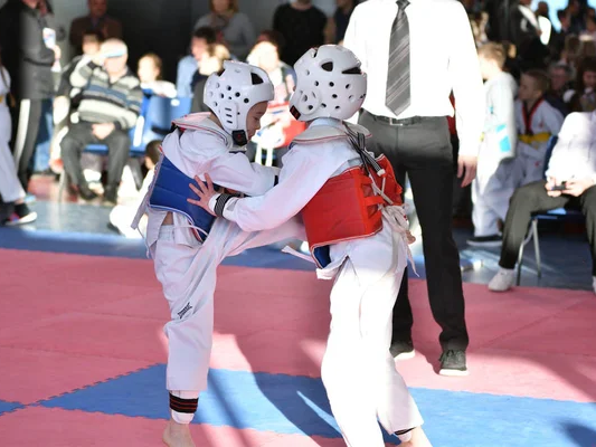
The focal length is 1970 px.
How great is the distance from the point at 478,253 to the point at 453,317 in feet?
22.3

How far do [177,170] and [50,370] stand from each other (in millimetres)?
2584

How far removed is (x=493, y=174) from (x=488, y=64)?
96 centimetres

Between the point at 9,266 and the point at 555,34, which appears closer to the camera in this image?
the point at 9,266

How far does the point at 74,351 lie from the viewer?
10.4 metres

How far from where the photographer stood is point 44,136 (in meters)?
24.9

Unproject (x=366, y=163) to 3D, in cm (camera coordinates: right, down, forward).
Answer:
(24, -21, 706)

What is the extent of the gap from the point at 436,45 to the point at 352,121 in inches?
23.9

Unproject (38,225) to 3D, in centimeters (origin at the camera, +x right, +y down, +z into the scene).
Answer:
(-244, 2, 1852)

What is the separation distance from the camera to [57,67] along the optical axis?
2490 centimetres

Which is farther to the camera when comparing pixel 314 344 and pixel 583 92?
pixel 583 92

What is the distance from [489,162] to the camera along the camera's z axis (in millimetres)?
16953

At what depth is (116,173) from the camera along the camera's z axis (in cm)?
2077

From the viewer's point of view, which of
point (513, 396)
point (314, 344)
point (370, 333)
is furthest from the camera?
point (314, 344)

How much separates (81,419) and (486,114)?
915 cm

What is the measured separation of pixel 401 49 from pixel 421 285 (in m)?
4.42

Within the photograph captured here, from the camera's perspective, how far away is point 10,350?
409 inches

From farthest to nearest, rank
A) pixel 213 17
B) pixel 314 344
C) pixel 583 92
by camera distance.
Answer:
pixel 213 17 → pixel 583 92 → pixel 314 344

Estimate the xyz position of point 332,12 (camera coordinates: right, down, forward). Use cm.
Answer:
(46, -280, 2620)

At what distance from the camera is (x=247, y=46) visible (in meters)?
22.2

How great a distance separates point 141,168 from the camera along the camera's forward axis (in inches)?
840

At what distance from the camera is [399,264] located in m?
7.17

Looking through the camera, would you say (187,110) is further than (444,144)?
Yes
